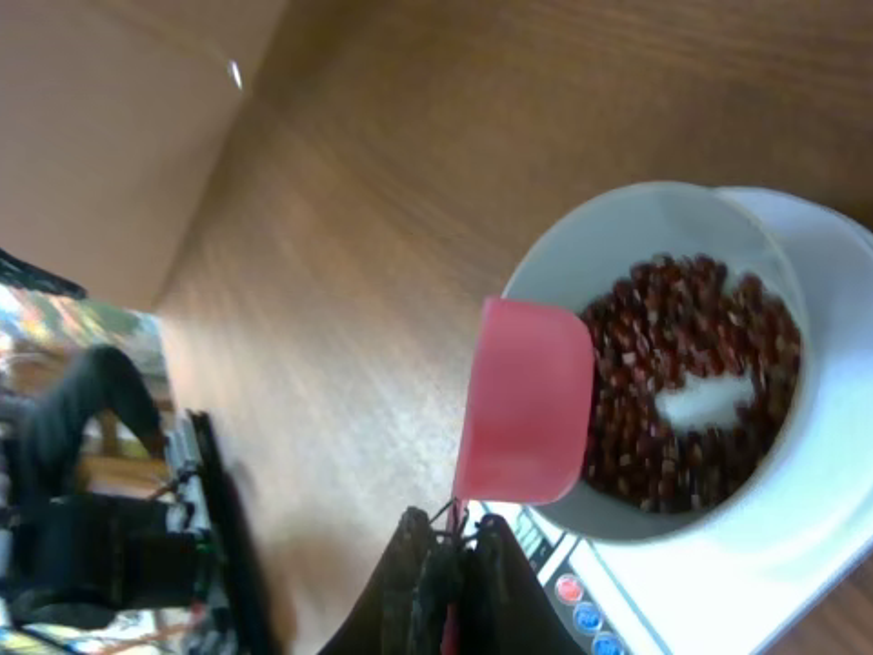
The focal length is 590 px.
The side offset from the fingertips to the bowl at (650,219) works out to 0.066m right.
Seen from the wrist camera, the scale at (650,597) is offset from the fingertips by 0.072m right.
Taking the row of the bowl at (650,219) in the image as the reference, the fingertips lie below it.
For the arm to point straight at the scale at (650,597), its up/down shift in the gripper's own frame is 0.121m down.
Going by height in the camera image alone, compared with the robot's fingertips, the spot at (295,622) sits lower.
